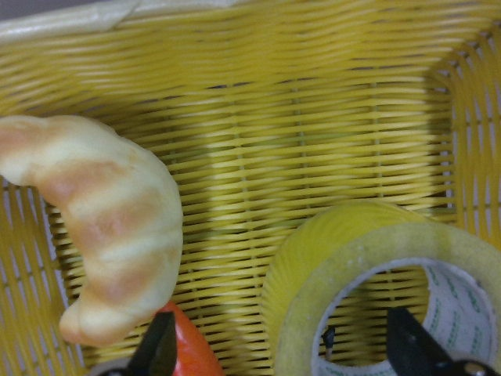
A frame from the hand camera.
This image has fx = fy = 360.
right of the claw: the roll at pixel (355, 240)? yes
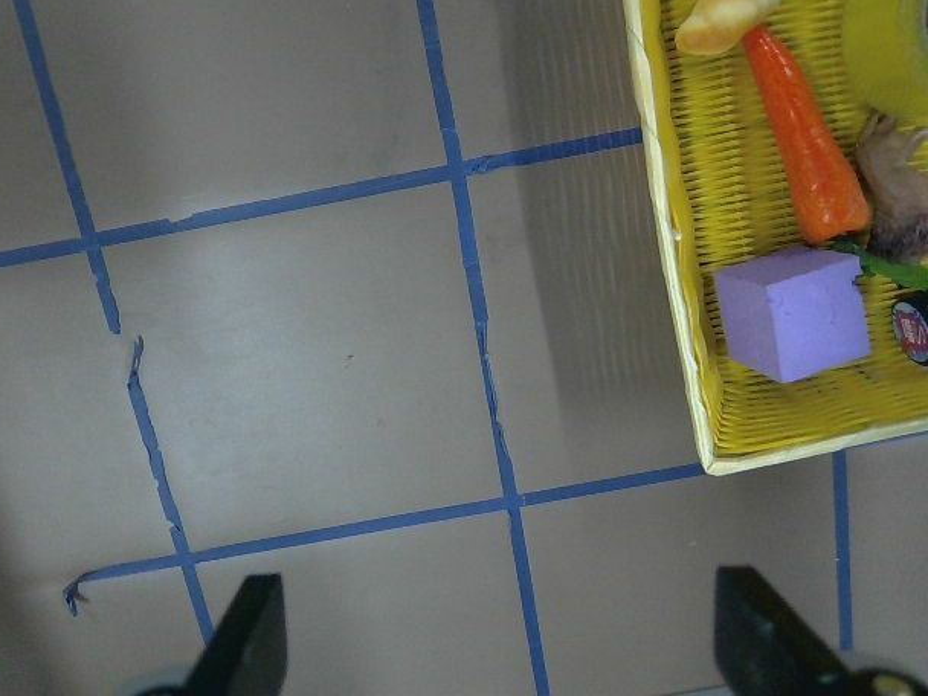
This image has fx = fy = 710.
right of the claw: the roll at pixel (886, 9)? yes
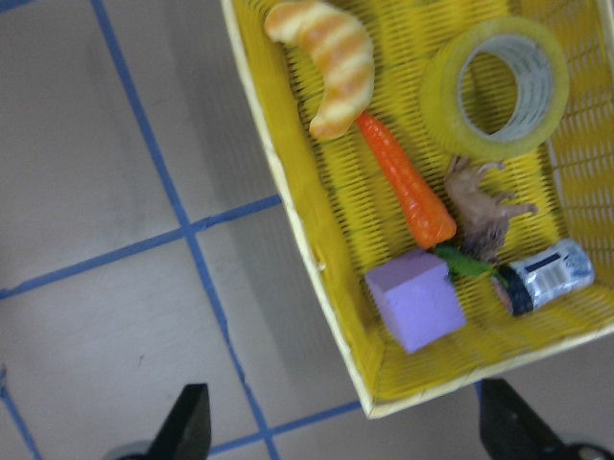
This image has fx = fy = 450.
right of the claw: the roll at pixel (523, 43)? yes
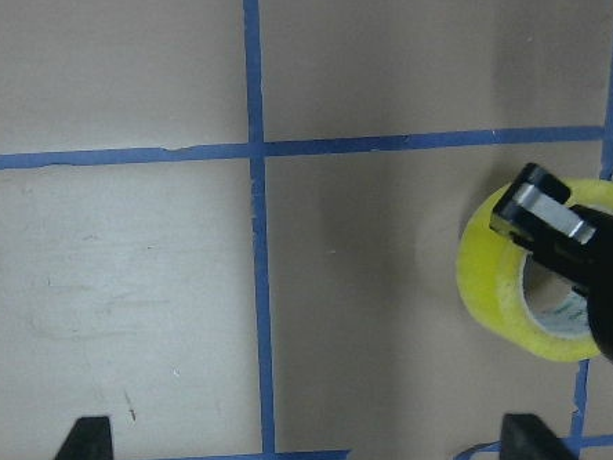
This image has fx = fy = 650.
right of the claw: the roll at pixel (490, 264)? yes
